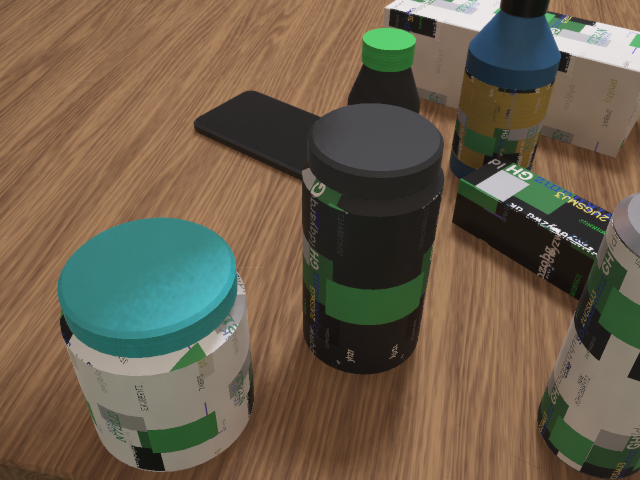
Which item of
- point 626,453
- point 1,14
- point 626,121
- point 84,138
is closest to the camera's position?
point 626,453

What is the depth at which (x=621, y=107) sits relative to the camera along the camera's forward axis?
491 mm

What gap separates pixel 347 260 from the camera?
0.30 meters

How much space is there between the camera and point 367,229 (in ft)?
0.93

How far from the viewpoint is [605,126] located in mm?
505

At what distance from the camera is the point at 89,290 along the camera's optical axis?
0.26m

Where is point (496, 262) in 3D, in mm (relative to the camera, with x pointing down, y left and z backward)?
(14, -113, -422)

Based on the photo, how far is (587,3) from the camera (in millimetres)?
760

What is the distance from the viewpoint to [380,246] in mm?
288

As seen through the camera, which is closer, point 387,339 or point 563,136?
point 387,339

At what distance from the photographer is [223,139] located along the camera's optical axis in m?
0.52

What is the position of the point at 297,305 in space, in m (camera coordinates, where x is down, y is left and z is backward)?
(0.039, 0.013, -0.391)

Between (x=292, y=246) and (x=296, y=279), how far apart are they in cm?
3.1

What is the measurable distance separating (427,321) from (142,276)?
17.9cm

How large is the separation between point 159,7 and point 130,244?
1.733 feet

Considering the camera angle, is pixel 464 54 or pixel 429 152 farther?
pixel 464 54

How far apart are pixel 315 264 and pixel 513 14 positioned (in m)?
0.22

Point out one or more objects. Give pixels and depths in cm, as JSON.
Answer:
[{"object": "bottle", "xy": [505, 88], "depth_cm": 43.0}]
